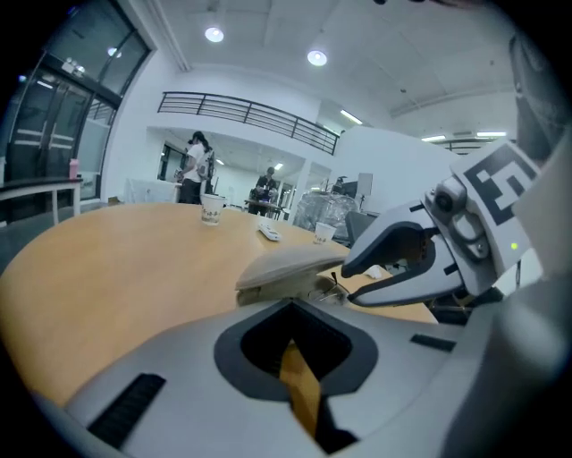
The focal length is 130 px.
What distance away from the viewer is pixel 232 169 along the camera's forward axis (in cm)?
502.4

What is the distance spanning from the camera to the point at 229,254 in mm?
258

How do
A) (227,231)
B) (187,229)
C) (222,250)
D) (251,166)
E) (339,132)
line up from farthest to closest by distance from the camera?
1. (251,166)
2. (339,132)
3. (227,231)
4. (187,229)
5. (222,250)

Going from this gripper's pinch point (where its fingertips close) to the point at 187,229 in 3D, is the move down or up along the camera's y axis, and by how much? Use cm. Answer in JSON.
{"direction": "up", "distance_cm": 5.4}

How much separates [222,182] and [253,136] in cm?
263.8

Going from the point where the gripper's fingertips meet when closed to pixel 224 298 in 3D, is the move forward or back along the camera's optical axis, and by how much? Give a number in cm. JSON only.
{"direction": "forward", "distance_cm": 4.0}

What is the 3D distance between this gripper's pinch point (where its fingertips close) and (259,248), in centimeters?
23.8

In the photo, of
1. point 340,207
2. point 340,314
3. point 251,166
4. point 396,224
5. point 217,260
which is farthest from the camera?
point 251,166

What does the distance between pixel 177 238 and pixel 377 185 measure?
2901 millimetres

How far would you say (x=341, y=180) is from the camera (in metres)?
1.524

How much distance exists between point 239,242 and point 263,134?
3.927 m

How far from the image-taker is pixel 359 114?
3633 millimetres

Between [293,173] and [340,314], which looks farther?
[293,173]

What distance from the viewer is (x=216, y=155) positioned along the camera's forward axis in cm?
455.8

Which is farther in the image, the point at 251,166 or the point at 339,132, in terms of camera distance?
the point at 251,166

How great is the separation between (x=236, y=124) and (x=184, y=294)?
13.973ft

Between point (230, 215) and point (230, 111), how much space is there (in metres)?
4.199

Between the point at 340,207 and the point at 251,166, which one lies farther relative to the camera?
the point at 251,166

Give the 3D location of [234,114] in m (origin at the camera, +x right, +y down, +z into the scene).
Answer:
(-1.480, -3.147, 2.898)

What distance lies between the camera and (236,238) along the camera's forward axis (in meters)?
0.350

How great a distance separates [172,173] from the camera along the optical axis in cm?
421.6

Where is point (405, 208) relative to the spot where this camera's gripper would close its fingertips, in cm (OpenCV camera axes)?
(11.3, -7.5, 0.4)

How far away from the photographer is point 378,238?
12.5 cm

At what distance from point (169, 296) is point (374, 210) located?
275.6 centimetres

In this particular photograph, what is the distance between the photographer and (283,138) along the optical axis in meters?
3.343

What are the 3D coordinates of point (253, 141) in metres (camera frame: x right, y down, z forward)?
(-0.947, -2.365, 3.202)

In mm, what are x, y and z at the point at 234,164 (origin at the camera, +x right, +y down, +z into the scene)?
(-2272, -2757, 5141)
